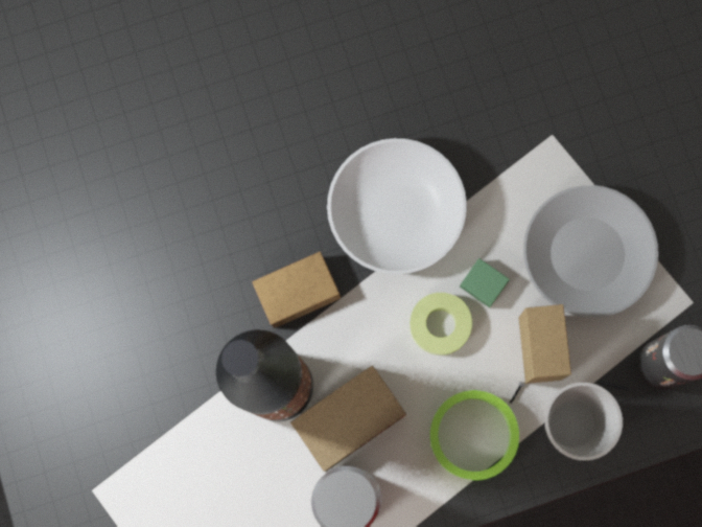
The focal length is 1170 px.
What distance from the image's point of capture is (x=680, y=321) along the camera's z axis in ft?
4.113

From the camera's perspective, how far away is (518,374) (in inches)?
49.24

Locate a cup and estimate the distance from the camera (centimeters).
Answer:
(583,421), 123.5 centimeters

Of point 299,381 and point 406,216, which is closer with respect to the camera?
point 299,381

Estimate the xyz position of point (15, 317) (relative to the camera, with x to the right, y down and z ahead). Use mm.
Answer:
(-364, 58, 1286)

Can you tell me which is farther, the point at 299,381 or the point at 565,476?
the point at 565,476

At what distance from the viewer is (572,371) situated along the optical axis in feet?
4.097

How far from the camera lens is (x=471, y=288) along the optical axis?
4.097 ft

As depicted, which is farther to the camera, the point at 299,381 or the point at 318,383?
the point at 318,383

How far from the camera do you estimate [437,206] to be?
1280 mm

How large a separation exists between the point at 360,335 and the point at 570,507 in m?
0.781

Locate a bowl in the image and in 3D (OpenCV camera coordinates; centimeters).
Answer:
[396,206], at (5.0, -6.2, 128.5)

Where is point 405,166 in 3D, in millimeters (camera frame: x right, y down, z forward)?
(60, -106, 1286)

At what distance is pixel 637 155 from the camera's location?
128.8cm

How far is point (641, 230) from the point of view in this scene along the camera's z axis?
1.256m

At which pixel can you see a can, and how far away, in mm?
[346, 498], 1116 mm

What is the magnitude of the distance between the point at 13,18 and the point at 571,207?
0.666m

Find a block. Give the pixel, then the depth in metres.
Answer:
(484, 282), 1.249 metres

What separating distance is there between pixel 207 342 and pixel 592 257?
42.7cm

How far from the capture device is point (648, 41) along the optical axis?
1.311 m

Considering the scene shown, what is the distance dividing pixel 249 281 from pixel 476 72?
1.133ft
